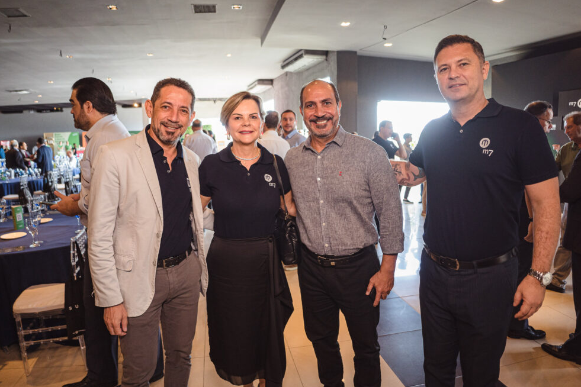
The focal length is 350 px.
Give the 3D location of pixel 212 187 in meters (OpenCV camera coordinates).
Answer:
(-0.44, -0.03, 1.97)

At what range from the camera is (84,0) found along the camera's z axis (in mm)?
5832

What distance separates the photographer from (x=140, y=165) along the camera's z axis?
1.67 metres

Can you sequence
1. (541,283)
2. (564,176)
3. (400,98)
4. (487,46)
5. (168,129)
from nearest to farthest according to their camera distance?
(541,283)
(168,129)
(564,176)
(487,46)
(400,98)

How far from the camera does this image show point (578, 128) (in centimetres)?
350

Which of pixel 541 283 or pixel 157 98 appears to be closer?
pixel 541 283

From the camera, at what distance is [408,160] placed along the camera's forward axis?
1.98 meters

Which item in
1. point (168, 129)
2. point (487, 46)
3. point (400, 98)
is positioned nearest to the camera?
point (168, 129)

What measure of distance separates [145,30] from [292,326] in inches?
291

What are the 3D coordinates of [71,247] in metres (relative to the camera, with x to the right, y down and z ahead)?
(-1.70, 0.42, 2.70)

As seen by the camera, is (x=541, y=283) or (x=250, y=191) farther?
(x=250, y=191)

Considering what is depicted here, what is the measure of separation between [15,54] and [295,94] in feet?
27.0

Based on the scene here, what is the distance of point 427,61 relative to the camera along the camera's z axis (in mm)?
10837

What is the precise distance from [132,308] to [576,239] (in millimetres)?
2909

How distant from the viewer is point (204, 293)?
2.04m

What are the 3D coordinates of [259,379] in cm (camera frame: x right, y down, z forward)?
(-20, 116, 218)

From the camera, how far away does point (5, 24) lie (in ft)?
22.5

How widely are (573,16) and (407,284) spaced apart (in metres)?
6.55

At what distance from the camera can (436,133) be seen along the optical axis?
1732 millimetres

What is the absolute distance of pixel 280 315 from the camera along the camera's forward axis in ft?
6.79

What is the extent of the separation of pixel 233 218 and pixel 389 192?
2.86 ft

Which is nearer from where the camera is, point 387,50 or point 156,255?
point 156,255

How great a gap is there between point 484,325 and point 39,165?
12722mm
